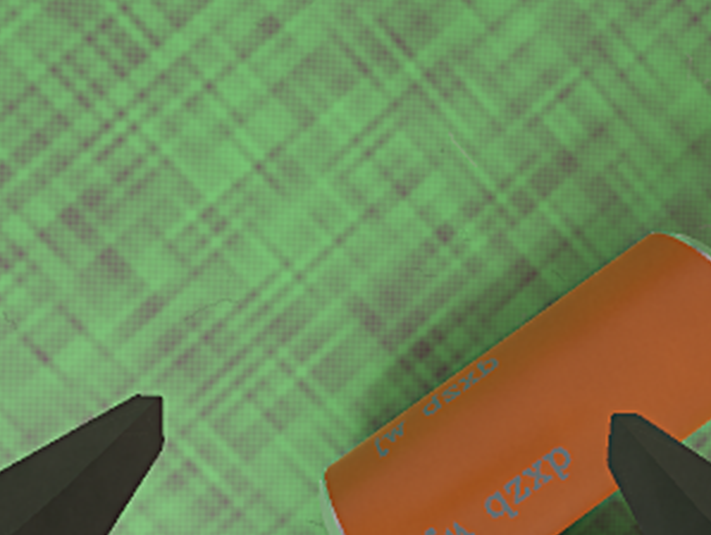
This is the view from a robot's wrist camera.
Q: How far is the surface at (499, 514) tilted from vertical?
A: Approx. 88°
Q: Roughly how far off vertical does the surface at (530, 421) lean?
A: Approx. 61°
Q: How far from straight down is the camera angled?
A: Approx. 5°
